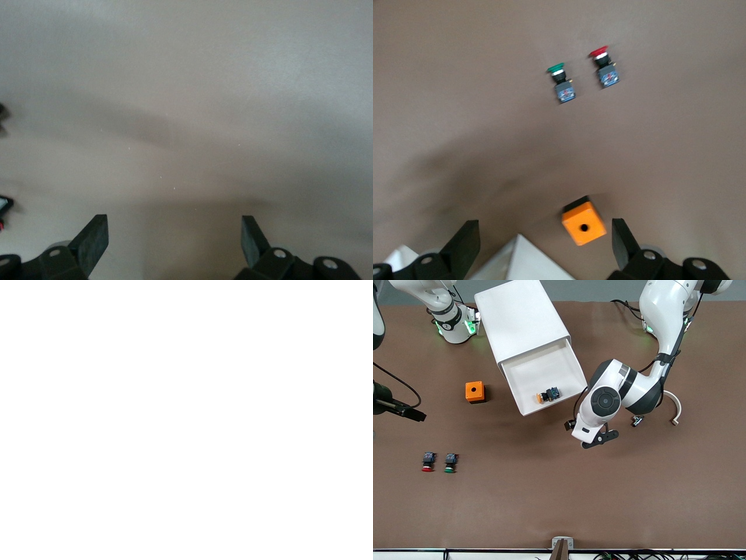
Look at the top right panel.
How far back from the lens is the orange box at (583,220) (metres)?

0.520

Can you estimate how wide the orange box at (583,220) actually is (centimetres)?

8.1

